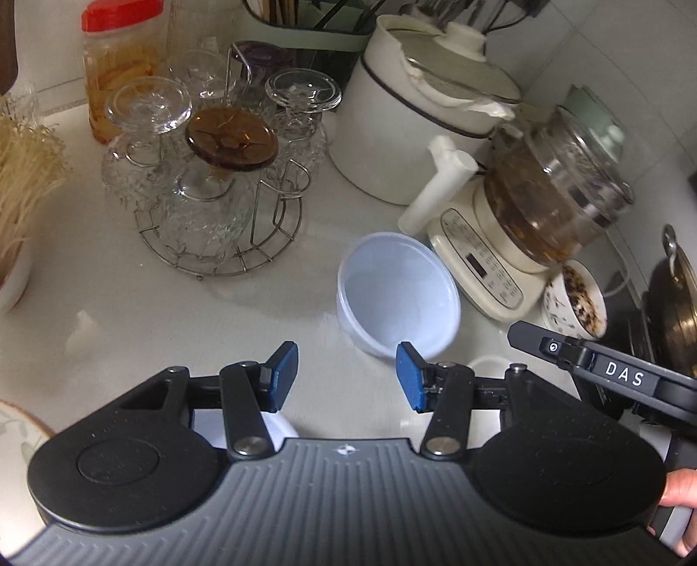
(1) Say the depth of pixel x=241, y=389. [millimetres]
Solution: The camera sees pixel x=241, y=389 at a depth of 85 mm.
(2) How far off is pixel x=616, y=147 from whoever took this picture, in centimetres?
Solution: From the lens, pixel x=616, y=147 is about 26.0 cm away.
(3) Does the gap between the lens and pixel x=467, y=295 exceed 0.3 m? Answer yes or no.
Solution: Yes.
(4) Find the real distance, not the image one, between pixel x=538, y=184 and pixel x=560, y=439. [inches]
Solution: The vector from pixel x=538, y=184 to pixel x=560, y=439 has a length of 12.8 in.
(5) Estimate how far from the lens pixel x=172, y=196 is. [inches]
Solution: Pixel x=172, y=196 is at a depth of 7.5 in.
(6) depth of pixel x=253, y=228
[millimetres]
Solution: Pixel x=253, y=228 has a depth from the camera of 277 mm.
